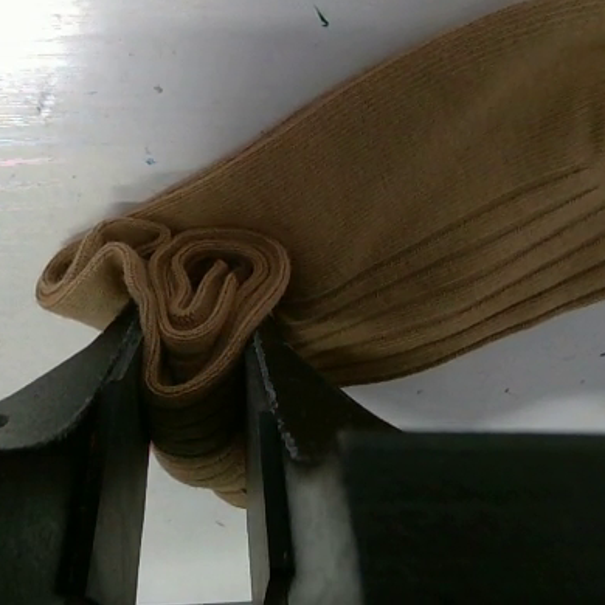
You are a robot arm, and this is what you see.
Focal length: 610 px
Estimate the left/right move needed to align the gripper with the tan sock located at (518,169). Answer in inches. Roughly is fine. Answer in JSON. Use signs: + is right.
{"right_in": 3}
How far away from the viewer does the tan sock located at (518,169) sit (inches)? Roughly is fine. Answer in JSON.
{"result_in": 5}
